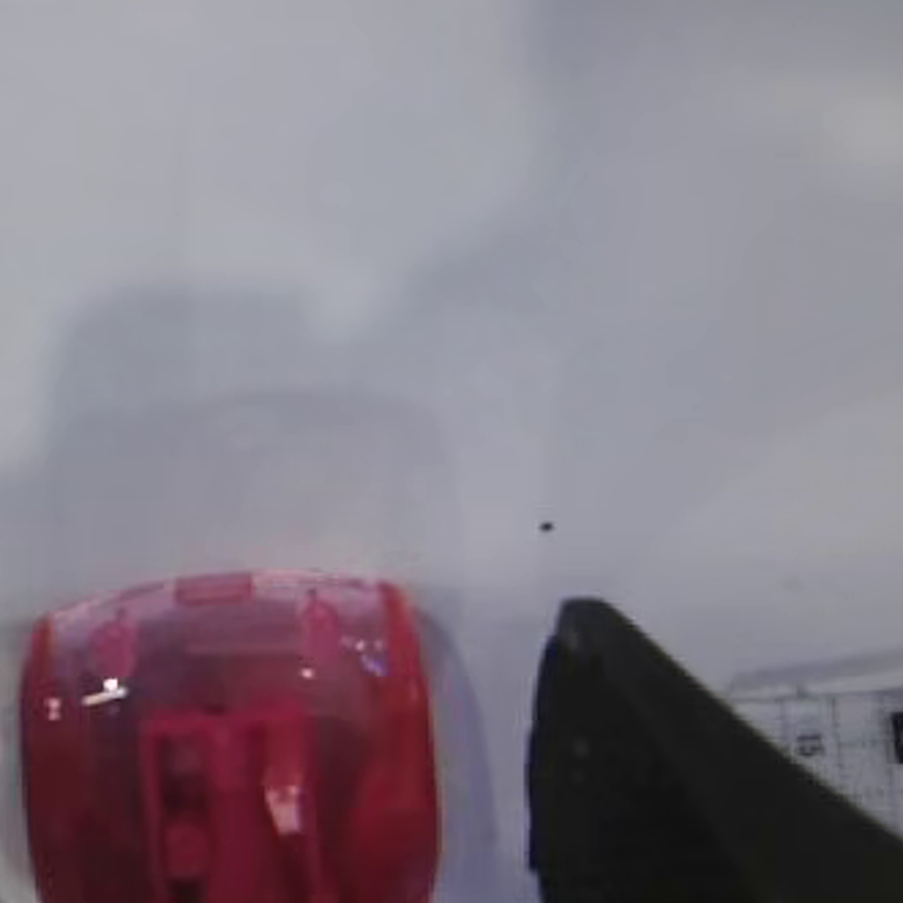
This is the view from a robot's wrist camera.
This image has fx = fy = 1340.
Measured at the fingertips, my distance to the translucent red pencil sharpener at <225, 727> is 8mm.
